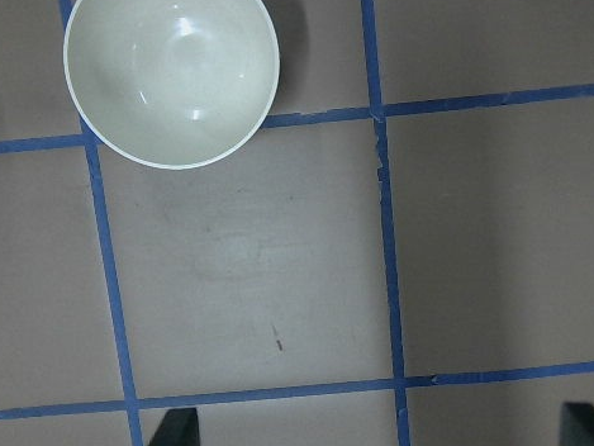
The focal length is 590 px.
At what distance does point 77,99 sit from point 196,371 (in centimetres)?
25.4

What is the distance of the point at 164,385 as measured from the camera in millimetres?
537

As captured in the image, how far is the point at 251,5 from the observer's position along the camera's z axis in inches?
16.67

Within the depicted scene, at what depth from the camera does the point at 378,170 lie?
0.485 m

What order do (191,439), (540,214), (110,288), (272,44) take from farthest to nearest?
(110,288) > (540,214) > (272,44) > (191,439)

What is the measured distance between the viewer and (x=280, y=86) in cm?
47.9

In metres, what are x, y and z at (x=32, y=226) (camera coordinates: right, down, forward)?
(-0.226, 0.002, 0.516)

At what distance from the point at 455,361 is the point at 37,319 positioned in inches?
14.54

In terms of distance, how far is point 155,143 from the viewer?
461 millimetres

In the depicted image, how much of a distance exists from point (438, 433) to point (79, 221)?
0.368 metres

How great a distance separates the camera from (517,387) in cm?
51.4

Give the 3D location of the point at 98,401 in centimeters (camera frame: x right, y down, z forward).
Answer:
(-17.8, 16.0, 54.4)

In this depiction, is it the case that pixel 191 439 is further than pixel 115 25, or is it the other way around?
pixel 115 25

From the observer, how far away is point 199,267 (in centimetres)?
51.3

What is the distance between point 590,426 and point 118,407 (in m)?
0.489

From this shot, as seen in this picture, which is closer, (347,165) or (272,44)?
(272,44)

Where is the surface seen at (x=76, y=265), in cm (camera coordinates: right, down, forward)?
(-19.0, 3.6, 52.0)

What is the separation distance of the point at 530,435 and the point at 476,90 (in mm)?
310

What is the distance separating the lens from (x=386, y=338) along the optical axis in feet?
1.684

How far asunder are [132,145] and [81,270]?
139mm

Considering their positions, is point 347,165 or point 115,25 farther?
point 347,165

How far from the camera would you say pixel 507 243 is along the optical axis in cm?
48.9

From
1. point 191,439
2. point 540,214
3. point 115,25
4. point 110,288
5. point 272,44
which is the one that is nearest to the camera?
point 191,439
